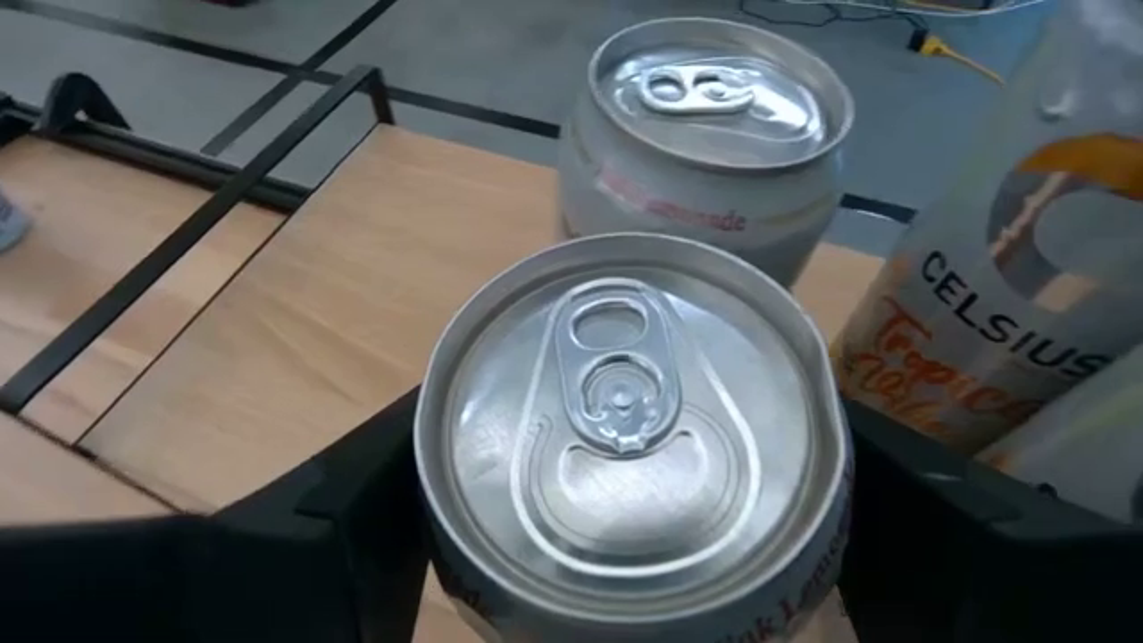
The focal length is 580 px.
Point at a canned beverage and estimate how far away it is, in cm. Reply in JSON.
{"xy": [636, 467], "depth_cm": 7.6}
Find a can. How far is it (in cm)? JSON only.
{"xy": [704, 131], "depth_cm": 11.6}
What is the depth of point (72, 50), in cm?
213.5
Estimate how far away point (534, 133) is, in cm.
186.9
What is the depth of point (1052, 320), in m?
0.10
